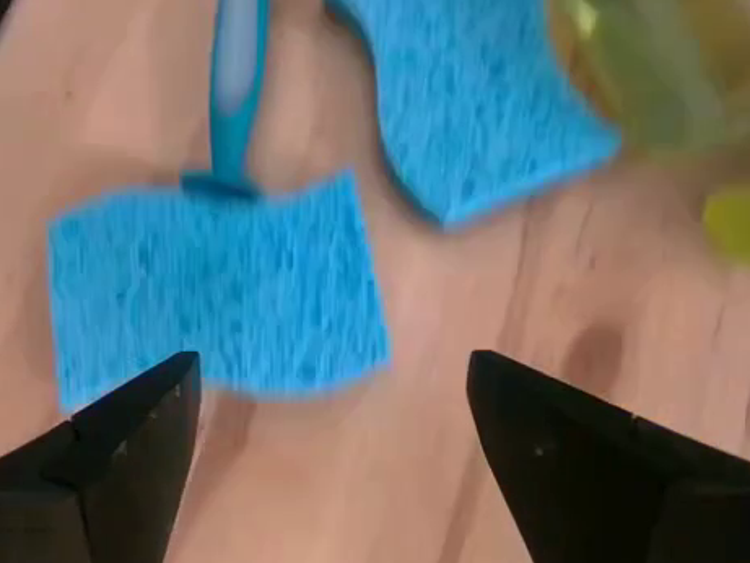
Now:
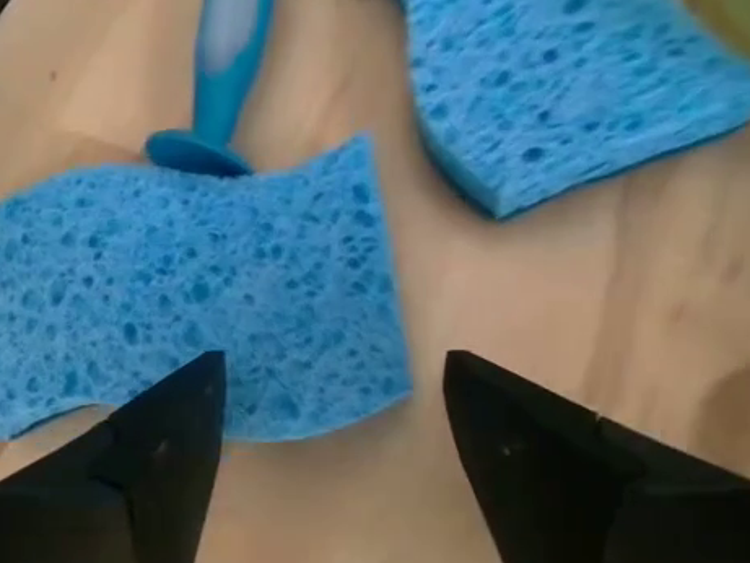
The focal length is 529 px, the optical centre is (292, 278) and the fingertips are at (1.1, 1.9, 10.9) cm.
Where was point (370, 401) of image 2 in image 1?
[364, 367]
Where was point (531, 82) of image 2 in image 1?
[467, 129]
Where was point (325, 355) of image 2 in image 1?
[331, 336]
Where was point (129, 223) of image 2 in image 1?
[170, 239]
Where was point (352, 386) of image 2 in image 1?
[350, 358]
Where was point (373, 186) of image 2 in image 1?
[357, 207]
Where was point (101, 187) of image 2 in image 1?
[142, 211]
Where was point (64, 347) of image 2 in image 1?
[132, 337]
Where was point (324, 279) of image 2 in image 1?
[327, 279]
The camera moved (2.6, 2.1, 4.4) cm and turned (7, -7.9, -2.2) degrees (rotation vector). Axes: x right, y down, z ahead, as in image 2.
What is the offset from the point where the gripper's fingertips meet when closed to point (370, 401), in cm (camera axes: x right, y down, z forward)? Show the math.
Same point in image 1: (364, 367)
Lens distortion: small
Corrected for the turn = (364, 367) rotated by (-7, 7.9, 2.2) degrees = (439, 443)
Shift in x = 439 - 370 = 69 px
Pixels from centre = 439 - 292 = 147 px
Depth = (focal length * move right - pixels from centre * move ahead) / shift = (529 * 2.6 - 147 * 4.4) / 69 = (1375.4 - 646.8) / 69 = 728.6 / 69 = 10.6 cm
Right of the camera = (x - centre x) * depth / focal length = (370 - 292) * 10.6 / 529 = 1.6 cm
Down from the camera = (y - centre y) * depth / focal length = (401 - 278) * 10.6 / 529 = 2.5 cm
Offset = (right, down, depth) - fingertips = (1.6, 2.5, 10.6) - (1.1, 1.9, 10.9) = (0.5, 0.6, -0.3) cm
Would closing now pinch that exact spot? yes
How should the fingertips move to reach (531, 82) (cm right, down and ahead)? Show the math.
Same point in image 1: (467, 129)
Lens distortion: small
Corrected for the turn = (467, 129) rotated by (-7, 7.9, 2.2) degrees = (551, 199)
Shift in y = 199 - 82 = 117 px
Pixels from centre = 199 - 278 = -79 px
Depth = (focal length * move down - pixels from centre * move ahead) / shift = (529 * 2.1 - (-79) * 4.4) / 117 = (1110.9 - (-347.6)) / 117 = 1458.5 / 117 = 12.5 cm
Right of the camera = (x - centre x) * depth / focal length = (531 - 292) * 12.5 / 529 = 5.6 cm
Down from the camera = (y - centre y) * depth / focal length = (82 - 278) * 12.5 / 529 = -4.6 cm
Offset = (right, down, depth) - fingertips = (5.6, -4.6, 12.5) - (1.1, 1.9, 10.9) = (4.5, -6.5, 1.6) cm
Would closing now pinch that exact spot? no
